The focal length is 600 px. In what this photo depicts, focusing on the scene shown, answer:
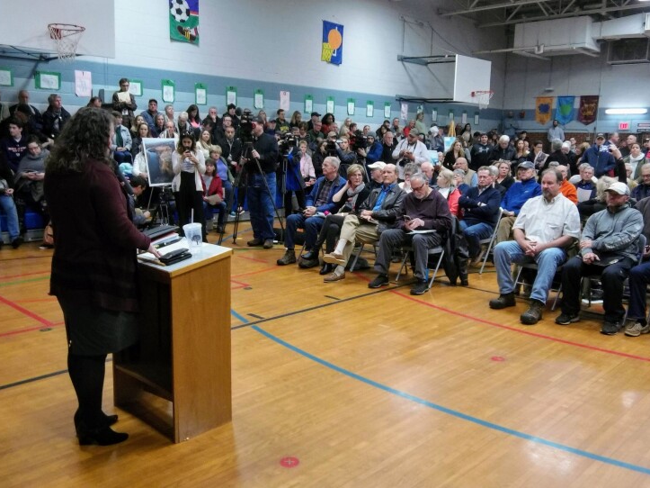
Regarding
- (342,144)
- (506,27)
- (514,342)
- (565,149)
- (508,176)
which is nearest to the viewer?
(514,342)

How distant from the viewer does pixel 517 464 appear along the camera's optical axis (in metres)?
2.74

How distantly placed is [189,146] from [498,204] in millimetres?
3912

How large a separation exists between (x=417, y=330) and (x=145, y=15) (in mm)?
8128

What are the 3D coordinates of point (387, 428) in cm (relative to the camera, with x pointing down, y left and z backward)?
(94, -32, -306)

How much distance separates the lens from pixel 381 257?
599 cm

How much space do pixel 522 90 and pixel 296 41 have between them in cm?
935

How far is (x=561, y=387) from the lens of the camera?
365 centimetres

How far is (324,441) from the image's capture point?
9.54 ft

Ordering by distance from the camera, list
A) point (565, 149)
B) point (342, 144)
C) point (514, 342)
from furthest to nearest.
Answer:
point (565, 149)
point (342, 144)
point (514, 342)

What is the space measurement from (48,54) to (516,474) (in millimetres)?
8983

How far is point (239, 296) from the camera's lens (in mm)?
5555

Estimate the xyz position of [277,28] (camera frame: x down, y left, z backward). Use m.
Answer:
(-4.43, 0.98, -12.31)

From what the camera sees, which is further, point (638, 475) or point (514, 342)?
point (514, 342)

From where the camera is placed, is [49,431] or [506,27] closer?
[49,431]

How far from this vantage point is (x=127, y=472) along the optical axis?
261 cm

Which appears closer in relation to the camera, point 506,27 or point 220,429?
point 220,429

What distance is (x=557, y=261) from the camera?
5.16 meters

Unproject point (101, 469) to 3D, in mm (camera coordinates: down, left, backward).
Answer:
(989, 982, -2635)

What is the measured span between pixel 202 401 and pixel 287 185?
242 inches

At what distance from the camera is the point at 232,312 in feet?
16.4

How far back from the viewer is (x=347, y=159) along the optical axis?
390 inches

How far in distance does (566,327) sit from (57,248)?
3.97 meters
